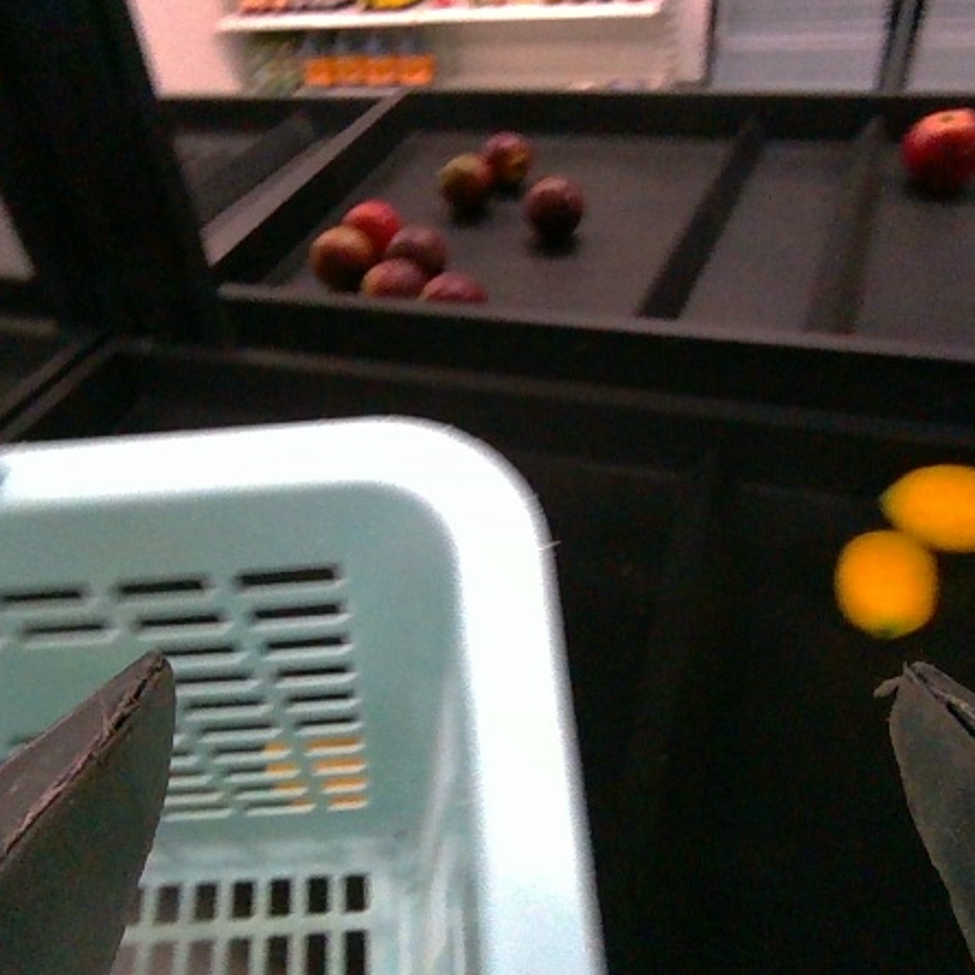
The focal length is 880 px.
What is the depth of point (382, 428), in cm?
19.3
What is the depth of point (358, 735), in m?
0.265
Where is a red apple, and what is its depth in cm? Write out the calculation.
Position in the image: (945, 145)
Edges: (919, 121), (971, 174)
Apparent span = √((971 - 919)² + (174 - 121)²) = 74 px
True span ≈ 9.7 cm
Distance = focal length × true span / apparent span = 880 × 9.7 / 74 = 115.4 cm
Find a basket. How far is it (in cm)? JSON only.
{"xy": [369, 844], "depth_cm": 32.5}
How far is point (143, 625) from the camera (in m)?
0.224
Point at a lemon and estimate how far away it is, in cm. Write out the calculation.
Position in the image: (954, 507)
Edges: (950, 465), (950, 551)
Apparent span = 551 - 465 = 86 px
True span ≈ 6.9 cm
Distance = focal length × true span / apparent span = 880 × 6.9 / 86 = 70.6 cm
